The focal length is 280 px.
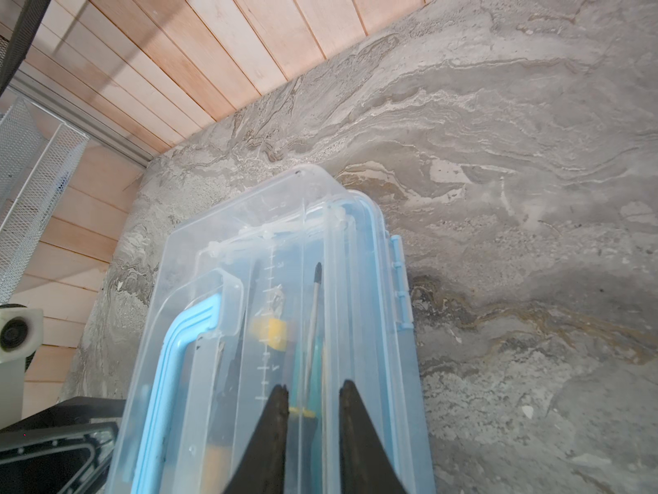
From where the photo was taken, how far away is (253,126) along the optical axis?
440 mm

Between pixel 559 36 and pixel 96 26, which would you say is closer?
pixel 559 36

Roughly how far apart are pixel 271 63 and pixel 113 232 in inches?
21.76

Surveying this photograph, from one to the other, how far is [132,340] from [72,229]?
1.190 feet

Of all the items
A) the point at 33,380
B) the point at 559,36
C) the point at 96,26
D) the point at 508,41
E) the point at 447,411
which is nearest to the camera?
the point at 447,411

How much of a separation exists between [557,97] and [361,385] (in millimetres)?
241

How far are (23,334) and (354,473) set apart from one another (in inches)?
9.89

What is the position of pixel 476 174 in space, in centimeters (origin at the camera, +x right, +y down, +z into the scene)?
(11.4, -5.4, 22.5)

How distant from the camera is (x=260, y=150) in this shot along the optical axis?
0.404 metres

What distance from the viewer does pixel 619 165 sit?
183mm

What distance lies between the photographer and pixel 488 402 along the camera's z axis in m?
0.174

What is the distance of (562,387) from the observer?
0.161 metres

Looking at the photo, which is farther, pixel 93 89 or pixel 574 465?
pixel 93 89

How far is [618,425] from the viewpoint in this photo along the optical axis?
14.7cm

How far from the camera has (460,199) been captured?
0.225 meters

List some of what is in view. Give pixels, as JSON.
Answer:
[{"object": "screwdriver", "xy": [317, 299]}]

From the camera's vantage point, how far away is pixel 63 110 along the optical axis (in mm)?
549

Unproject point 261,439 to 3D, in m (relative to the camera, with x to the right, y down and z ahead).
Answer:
(-0.017, 0.045, 0.069)
